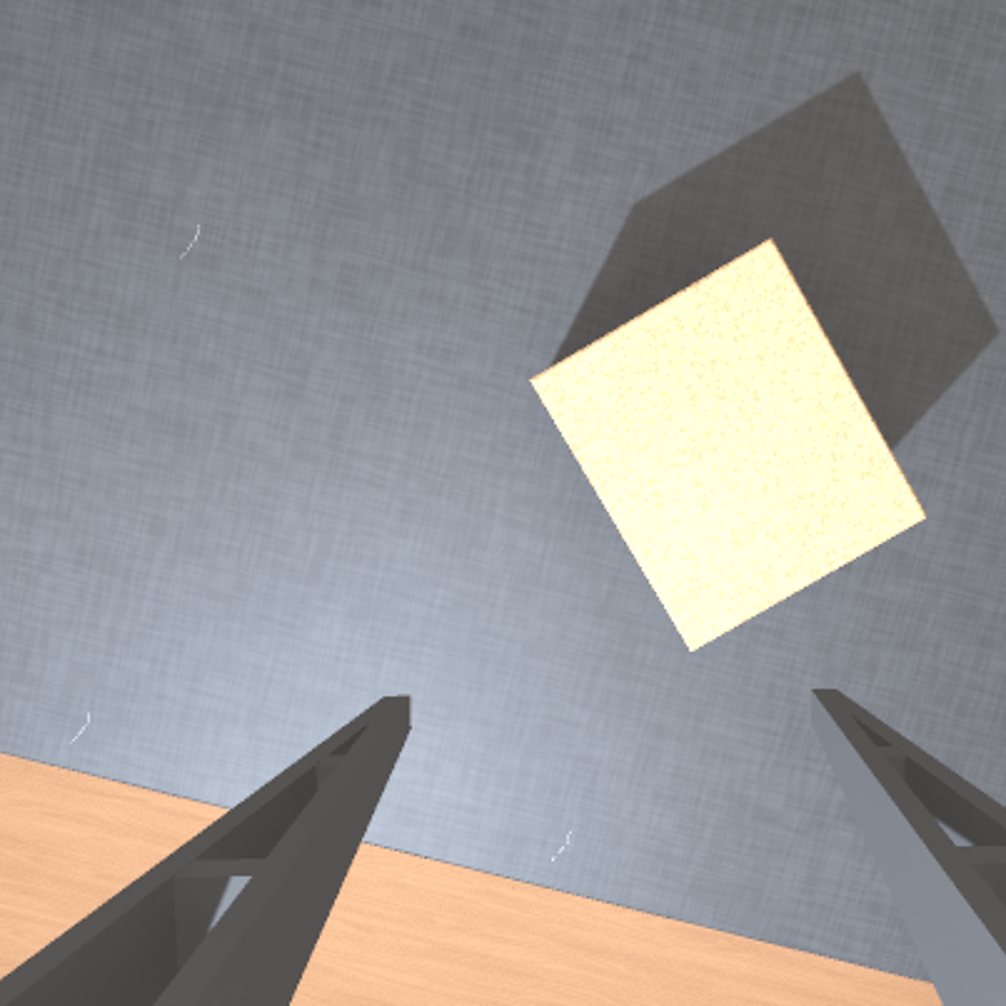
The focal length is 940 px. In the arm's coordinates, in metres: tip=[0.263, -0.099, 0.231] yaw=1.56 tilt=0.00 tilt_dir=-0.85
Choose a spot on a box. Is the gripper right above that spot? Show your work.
Box: pixel (730, 445)
Going straight down, the gripper lands at: (610, 509)
Gap right in the picture ≈ 0.035 m
Gap up in the picture ≈ 0.030 m
Picture right, in the arm's axes = (cos(yaw), sin(yaw)) = (cos(1.56), sin(1.56)) = (0.011, 1.000)
Picture up, in the arm's axes = (-sin(yaw), cos(yaw)) = (-1.000, 0.011)
Move = gap right * picture right + gap up * picture up = 0.035 * (0.011, 1.000) + 0.030 * (-1.000, 0.011) = (-0.030, 0.035) m
New position = tip + move = (0.263, -0.099) + (-0.030, 0.035) = (0.233, -0.064) m
Length of the move = sqrt((-0.030)^2 + 0.035^2) = 0.046 m
Lined up (within 0.02 m)? 0.046 >= 0.02, so no
